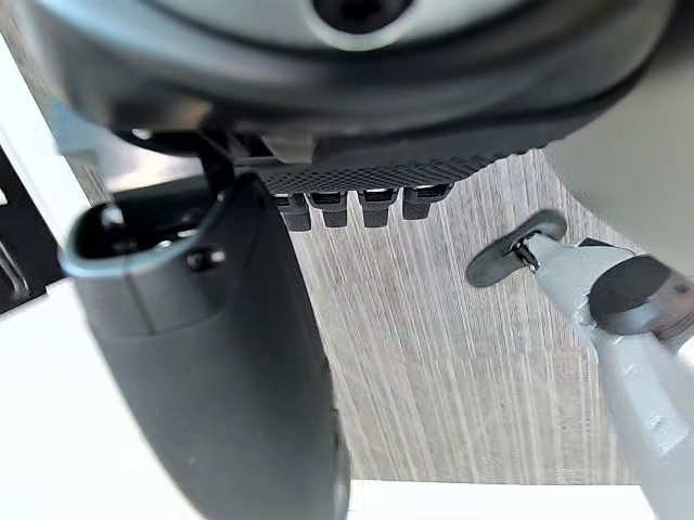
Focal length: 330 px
Which is nearer to us in this shot, point x=653, y=335 or point x=464, y=368?
point x=653, y=335
What's the z-distance of point x=351, y=382 from the camera (cm)?
approx. 79.3 centimetres
So which is further, point x=392, y=261 or point x=569, y=106?
point x=392, y=261
